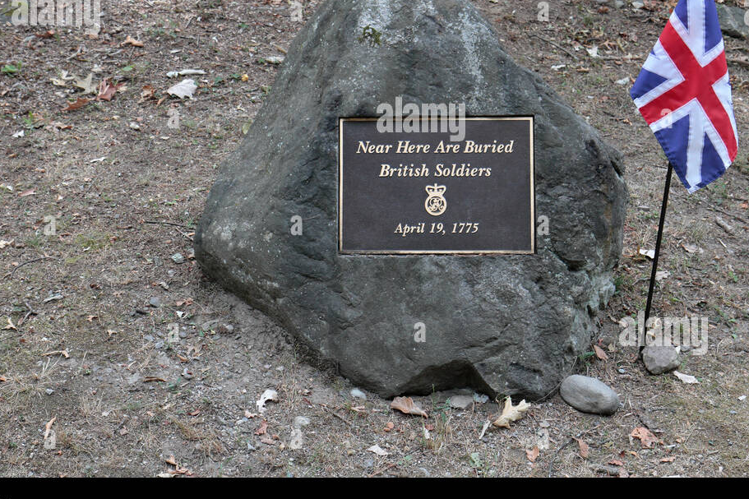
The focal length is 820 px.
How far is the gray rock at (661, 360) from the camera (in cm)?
446.1
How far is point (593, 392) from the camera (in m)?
4.13
